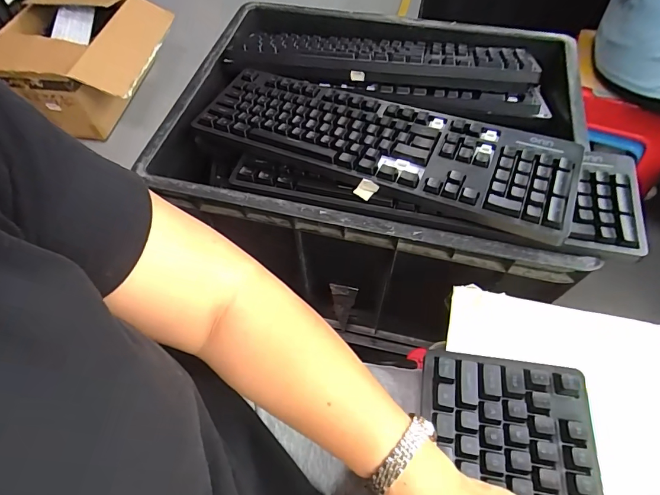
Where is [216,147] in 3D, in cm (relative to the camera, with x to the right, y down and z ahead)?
(-15.3, -13.5, 53.3)

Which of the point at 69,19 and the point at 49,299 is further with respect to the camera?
the point at 69,19

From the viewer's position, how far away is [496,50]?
0.603 meters

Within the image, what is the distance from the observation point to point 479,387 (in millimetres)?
342

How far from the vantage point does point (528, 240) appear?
0.396 m

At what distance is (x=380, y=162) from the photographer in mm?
443

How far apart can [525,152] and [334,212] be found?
0.217m

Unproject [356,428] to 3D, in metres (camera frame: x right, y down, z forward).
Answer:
(0.018, 0.123, 0.271)

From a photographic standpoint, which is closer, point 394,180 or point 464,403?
point 464,403

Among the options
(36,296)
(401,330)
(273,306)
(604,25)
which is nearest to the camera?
(36,296)

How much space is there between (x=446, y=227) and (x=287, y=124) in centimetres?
22.7

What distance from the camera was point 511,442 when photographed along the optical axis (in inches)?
12.42

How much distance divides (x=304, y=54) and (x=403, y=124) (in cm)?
22.2

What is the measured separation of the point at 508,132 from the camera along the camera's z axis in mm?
452

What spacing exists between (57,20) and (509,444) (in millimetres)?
2130

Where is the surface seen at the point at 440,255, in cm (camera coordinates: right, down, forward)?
(12.6, 0.9, 45.4)

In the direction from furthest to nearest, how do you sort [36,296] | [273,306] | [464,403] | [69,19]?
1. [69,19]
2. [464,403]
3. [273,306]
4. [36,296]

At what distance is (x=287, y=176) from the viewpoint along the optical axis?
467mm

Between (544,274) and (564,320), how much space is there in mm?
53

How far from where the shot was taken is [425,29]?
2.055 ft

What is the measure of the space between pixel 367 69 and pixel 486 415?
1.522 ft

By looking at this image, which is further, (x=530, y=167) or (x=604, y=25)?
(x=604, y=25)

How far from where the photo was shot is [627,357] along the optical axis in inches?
15.79
